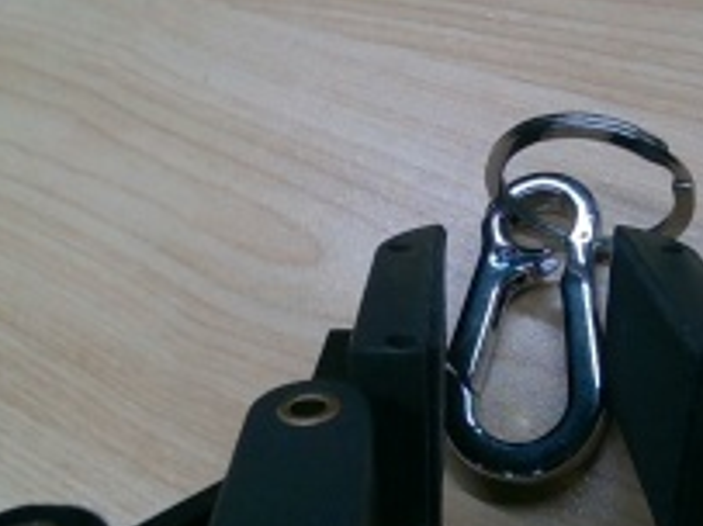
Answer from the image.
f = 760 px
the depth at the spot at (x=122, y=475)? 4.6 in
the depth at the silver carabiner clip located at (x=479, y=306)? 3.7 in
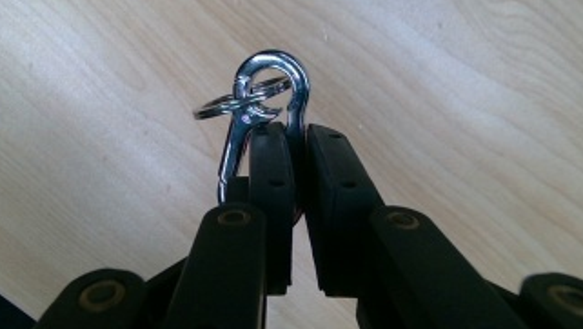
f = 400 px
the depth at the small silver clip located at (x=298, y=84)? 4.5 in
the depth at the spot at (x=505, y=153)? 8.6 in
